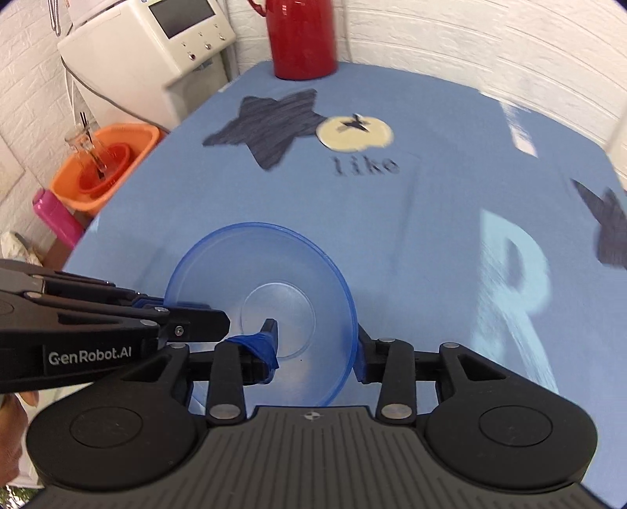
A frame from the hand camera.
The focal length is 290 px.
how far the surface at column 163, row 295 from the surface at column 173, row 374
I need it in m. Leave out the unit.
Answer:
0.249
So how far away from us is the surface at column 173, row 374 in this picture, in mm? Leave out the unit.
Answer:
70
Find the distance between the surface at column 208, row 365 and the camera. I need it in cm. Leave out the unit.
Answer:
8.6
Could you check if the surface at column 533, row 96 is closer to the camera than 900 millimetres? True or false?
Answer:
True
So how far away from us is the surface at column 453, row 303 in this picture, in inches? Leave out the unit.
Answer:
10.1
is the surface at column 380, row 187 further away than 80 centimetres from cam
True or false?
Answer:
False
